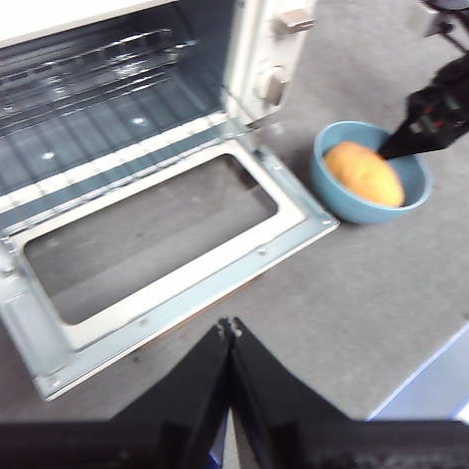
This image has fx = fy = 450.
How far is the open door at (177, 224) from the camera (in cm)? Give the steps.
Actual size ≈ 28.5 cm
Edge pixels: (2, 316), (285, 169)
Apparent size = √((285 − 2)² + (316 − 169)²) = 319 px
Distance = focal length × actual size ÷ apparent size = 450 × 28.5 ÷ 319 = 40.2 cm
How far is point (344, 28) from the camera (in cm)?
67.4
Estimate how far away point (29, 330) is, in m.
0.339
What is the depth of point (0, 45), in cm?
27.3
